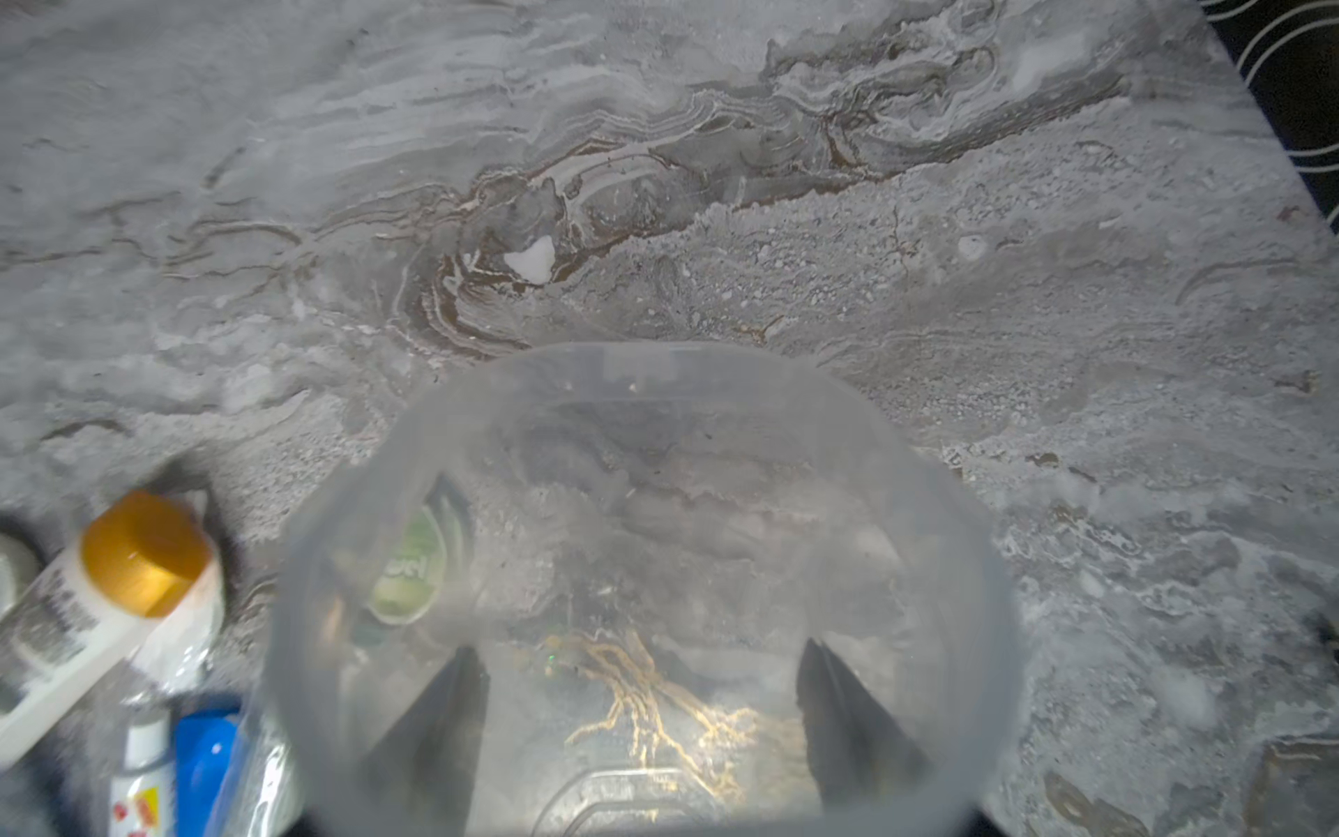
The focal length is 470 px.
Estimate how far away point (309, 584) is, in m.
0.18
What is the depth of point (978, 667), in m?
0.17
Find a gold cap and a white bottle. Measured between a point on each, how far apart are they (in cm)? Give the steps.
Gold cap: at (146, 547), depth ≈ 17.0 cm
White bottle: at (141, 809), depth ≈ 17.8 cm
Gap across the image ≈ 9.5 cm
Depth gap = 17.8 − 17.0 = 0.8 cm
Total distance = √(gap across the image² + depth gap²) = √(9.5² + 0.8²) = 9.5 cm
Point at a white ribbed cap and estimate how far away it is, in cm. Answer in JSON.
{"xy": [150, 725], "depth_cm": 18.1}
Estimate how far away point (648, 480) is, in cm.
18.3
